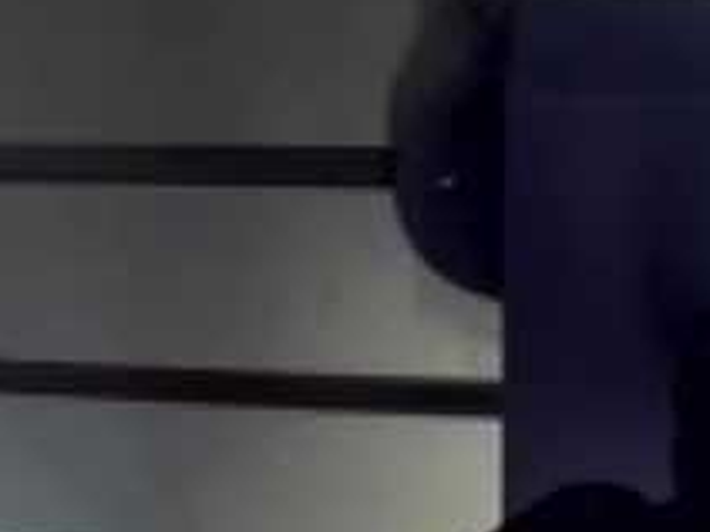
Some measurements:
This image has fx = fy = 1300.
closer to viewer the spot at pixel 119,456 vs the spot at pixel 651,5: spot at pixel 651,5
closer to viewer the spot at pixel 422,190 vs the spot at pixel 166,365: spot at pixel 422,190
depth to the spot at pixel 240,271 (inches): 10.3
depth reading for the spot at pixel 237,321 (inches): 10.5
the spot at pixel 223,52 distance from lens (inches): 9.5
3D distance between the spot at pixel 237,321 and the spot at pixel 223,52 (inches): 2.2
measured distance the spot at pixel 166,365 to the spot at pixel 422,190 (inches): 2.9
